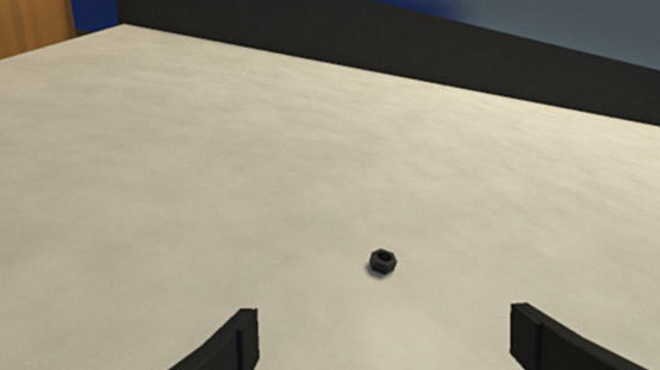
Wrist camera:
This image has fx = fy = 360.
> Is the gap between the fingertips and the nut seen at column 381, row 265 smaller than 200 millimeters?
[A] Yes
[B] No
[A] Yes
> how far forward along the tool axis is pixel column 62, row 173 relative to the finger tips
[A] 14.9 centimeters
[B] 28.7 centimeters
[A] 14.9 centimeters
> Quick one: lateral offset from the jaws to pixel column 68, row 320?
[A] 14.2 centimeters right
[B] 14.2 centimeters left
[B] 14.2 centimeters left
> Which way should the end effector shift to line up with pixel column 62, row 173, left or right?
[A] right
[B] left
[B] left
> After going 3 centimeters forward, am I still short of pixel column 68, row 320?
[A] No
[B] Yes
[B] Yes
